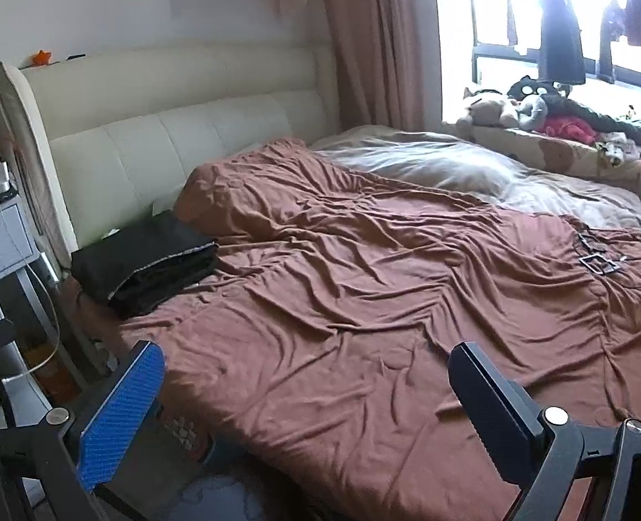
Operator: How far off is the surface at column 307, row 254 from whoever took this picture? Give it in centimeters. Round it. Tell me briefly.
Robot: The surface at column 307, row 254 lies at roughly 78 cm from the camera.
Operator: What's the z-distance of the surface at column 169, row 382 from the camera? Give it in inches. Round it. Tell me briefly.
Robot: The surface at column 169, row 382 is at a depth of 19 in.
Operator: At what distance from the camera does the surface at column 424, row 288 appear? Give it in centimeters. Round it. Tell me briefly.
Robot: From the viewpoint of this photo, the surface at column 424, row 288 is 64 cm away.
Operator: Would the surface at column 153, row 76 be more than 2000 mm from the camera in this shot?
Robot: no
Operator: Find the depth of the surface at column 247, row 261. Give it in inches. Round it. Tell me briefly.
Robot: Along the camera's viewing axis, the surface at column 247, row 261 is 30 in out.
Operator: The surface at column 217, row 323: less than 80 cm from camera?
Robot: yes
